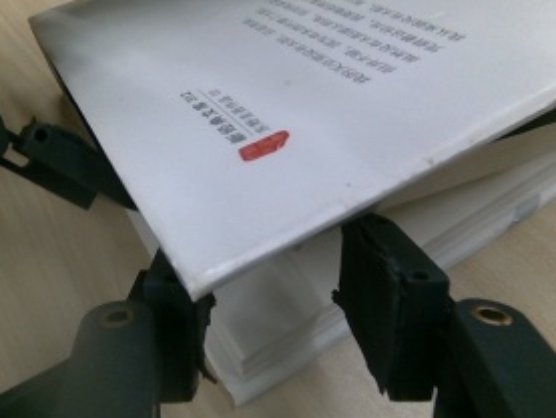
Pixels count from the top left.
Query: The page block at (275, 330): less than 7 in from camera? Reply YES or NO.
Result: YES
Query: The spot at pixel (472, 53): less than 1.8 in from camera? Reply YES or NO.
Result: NO
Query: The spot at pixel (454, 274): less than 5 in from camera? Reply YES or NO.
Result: NO
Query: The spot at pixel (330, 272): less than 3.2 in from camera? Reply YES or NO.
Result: NO
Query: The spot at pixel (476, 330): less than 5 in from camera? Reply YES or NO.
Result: YES
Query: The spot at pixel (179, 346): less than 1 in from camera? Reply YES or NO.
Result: NO
